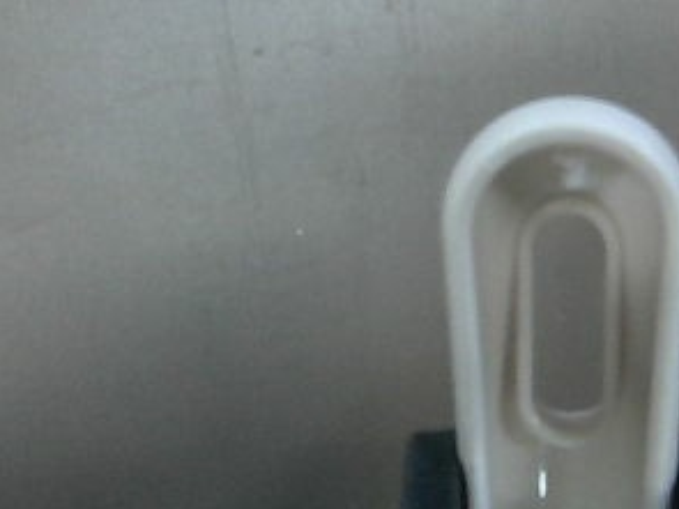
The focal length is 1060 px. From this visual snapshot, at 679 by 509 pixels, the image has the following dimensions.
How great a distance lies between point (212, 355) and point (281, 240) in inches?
1.21

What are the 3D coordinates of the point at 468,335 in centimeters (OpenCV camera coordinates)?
(1.7, 1.1, 14.3)

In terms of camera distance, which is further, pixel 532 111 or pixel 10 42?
pixel 10 42

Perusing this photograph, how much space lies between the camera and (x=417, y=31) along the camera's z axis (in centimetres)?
22.6

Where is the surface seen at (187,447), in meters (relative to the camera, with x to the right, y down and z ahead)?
(-0.034, 0.044, 0.247)

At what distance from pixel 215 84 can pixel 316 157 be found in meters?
0.028

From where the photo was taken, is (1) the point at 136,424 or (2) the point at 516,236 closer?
(2) the point at 516,236

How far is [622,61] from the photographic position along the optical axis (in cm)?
21.4

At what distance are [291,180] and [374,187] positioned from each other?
0.019m

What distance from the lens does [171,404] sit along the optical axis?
0.248m

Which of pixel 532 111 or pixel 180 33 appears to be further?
pixel 180 33

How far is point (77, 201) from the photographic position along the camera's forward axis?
0.821 feet

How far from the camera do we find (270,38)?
9.25 inches

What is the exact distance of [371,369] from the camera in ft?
0.767

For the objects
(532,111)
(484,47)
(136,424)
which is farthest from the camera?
(136,424)

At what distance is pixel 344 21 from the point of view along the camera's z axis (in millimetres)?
230

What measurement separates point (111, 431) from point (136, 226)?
4.7 cm

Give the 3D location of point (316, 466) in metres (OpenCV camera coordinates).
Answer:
(-0.005, 0.047, 0.239)

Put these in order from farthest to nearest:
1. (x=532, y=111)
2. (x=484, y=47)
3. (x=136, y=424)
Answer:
(x=136, y=424), (x=484, y=47), (x=532, y=111)

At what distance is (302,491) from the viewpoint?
0.241m

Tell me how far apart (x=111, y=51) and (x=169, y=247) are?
4.5cm

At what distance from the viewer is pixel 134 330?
24.9 centimetres

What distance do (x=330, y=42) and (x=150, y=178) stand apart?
5.1 cm
